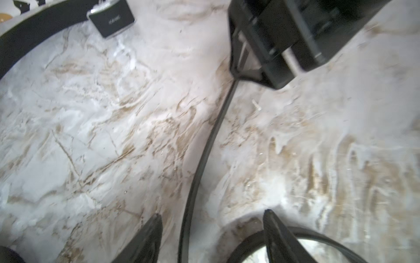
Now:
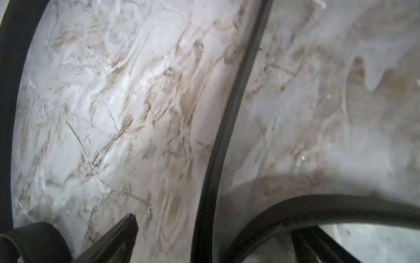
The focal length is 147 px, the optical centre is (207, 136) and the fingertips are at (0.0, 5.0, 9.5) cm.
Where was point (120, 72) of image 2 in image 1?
[127, 110]
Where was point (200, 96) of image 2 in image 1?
[191, 141]
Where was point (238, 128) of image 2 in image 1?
[214, 165]
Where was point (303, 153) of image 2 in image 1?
[249, 182]
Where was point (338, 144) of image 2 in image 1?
[265, 179]
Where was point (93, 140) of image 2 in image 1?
[88, 160]
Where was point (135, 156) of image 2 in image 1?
[132, 178]
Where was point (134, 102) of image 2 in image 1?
[137, 135]
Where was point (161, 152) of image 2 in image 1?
[157, 176]
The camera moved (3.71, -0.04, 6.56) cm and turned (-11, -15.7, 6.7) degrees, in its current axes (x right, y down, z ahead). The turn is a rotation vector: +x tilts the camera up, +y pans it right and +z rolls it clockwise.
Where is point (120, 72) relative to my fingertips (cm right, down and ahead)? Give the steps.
In image 1: (127, 110)
Lens distortion: small
With the camera's turn undone = (127, 110) rotated by (11, 15.7, -6.7) degrees = (167, 91)
Disparity in x = 167 - 120 = 47 px
Pixels from centre = 167 - 207 = -40 px
Depth = (focal length · move right - pixels from centre · move ahead) / disparity = (147 · 3.71 - (-40) · 6.56) / 47 = (545.37 - (-262.4)) / 47 = 807.77 / 47 = 17.2 cm
Right of the camera ≈ -10.2 cm
Down from the camera ≈ -7.1 cm
Offset = (right, down, depth) - fingertips = (-10.2, -7.1, 17.2) - (0.0, 5.0, 9.5) = (-10.2, -12.1, 7.7) cm
Is that point where the fingertips would close? no
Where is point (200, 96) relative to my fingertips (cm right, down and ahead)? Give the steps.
In image 1: (191, 141)
Lens distortion: small
With the camera's turn undone = (191, 141) rotated by (11, 15.7, -6.7) degrees = (231, 112)
Disparity in x = 231 - 200 = 31 px
Pixels from centre = 231 - 207 = 24 px
Depth = (focal length · move right - pixels from centre · move ahead) / disparity = (147 · 3.71 - 24 · 6.56) / 31 = (545.37 - 157.44) / 31 = 387.93 / 31 = 12.5 cm
Right of the camera ≈ -0.6 cm
Down from the camera ≈ -3.2 cm
Offset = (right, down, depth) - fingertips = (-0.6, -3.2, 12.5) - (0.0, 5.0, 9.5) = (-0.6, -8.2, 3.0) cm
Is that point where the fingertips would close? no
